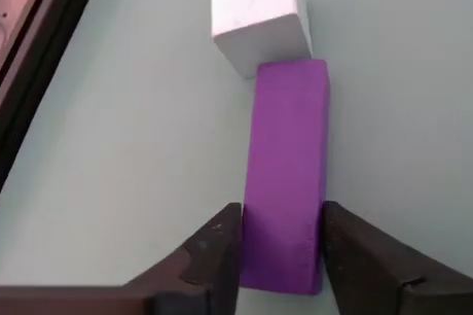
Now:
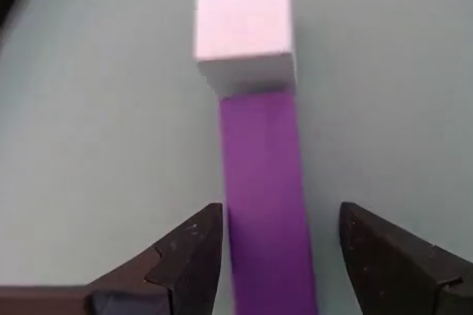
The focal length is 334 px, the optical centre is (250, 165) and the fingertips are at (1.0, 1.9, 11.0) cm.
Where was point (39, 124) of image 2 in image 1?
[90, 121]
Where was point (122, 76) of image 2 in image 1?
[159, 72]
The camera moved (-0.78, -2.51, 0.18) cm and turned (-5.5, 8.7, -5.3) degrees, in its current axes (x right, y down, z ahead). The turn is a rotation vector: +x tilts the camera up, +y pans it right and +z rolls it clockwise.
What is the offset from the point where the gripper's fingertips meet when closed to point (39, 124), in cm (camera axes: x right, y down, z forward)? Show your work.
Match in image 1: (90, 121)
Lens distortion: small
Corrected for the turn = (90, 121) rotated by (5.5, -8.7, 5.3) degrees = (25, 63)
Shift in y = 63 - 124 = -61 px
Pixels from centre = 63 - 165 = -102 px
Depth = (focal length × move down - pixels from centre × move ahead) / shift = (334 × (-2.51) - (-102) × 0.18) / (-61) = (-838.34 - (-18.36)) / (-61) = -819.98 / (-61) = 13.4 cm
Right of the camera = (x - centre x) × depth / focal length = (39 - 250) × 13.4 / 334 = -8.5 cm
Down from the camera = (y - centre y) × depth / focal length = (124 - 165) × 13.4 / 334 = -1.6 cm
From the fingertips = (right, down, depth) - fingertips = (-8.5, -1.6, 13.4) - (1.0, 1.9, 11.0) = (-9.5, -3.5, 2.4) cm
Between the fingers? no
